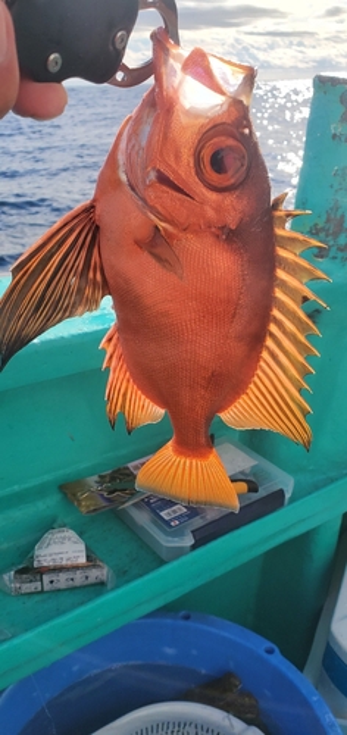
Question: Tell me the distance from the viewpoint to the tackle box. Report lengths in meters. A rough figure will do. Leave out the unit.
Answer: 1.10

